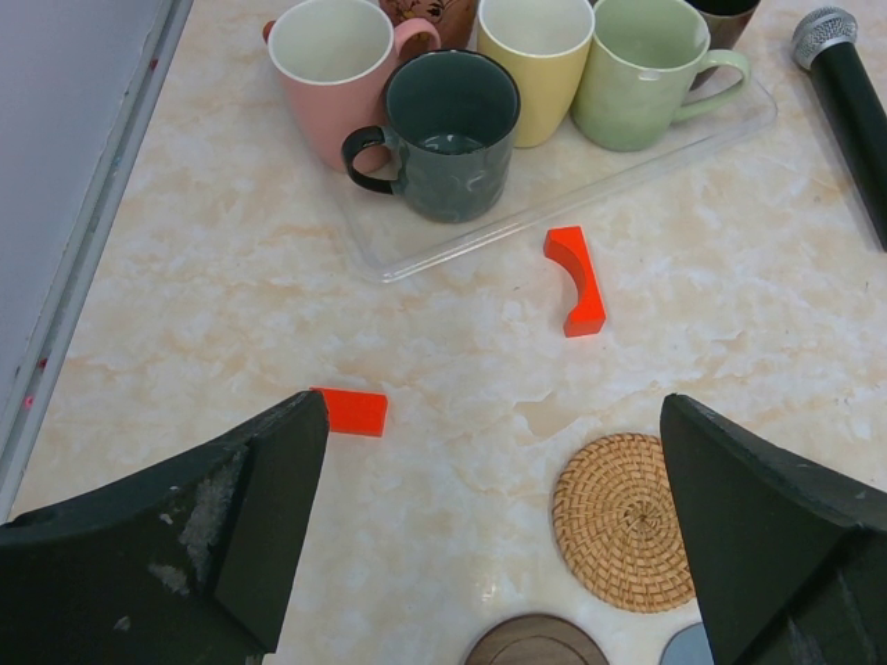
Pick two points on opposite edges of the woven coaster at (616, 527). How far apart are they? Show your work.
Actual size ≈ 10.3 cm
Opposite edges: (596, 440), (635, 611)
Apparent size = √((635 − 596)² + (611 − 440)²) = 175 px
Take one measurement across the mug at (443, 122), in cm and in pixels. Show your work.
Actual size ≈ 11.3 cm
Opposite edges: (406, 203), (476, 53)
Apparent size = √((476 − 406)² + (203 − 53)²) = 166 px
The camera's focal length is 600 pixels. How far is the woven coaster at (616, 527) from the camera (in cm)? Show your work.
Distance from the camera = focal length × actual size / apparent size = 600 × 10.3 / 175 = 35.3 cm
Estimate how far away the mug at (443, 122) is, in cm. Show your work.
Distance from the camera = focal length × actual size / apparent size = 600 × 11.3 / 166 = 40.8 cm
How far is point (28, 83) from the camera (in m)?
0.43
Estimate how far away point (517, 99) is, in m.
0.39
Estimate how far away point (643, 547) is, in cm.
36.2
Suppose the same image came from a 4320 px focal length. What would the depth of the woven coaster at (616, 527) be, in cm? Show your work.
Distance from the camera = focal length × actual size / apparent size = 4320 × 10.3 / 175 = 254.3 cm
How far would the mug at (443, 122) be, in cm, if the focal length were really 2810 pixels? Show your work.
Distance from the camera = focal length × actual size / apparent size = 2810 × 11.3 / 166 = 191.3 cm
